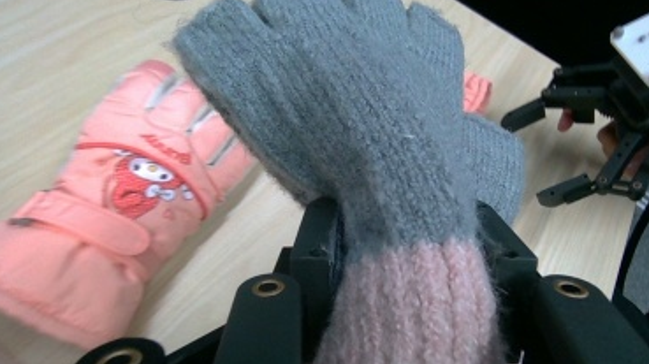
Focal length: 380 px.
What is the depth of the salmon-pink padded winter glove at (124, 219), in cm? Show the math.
True span ≈ 7.9 cm
Endpoints: (62, 172), (170, 254)
Apparent span = √((170 − 62)² + (254 − 172)²) = 136 px
Distance = focal length × true span ÷ apparent span = 380 × 7.9 ÷ 136 = 22.1 cm
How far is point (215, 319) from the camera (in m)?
0.249
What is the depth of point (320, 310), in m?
0.079
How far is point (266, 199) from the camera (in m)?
0.297
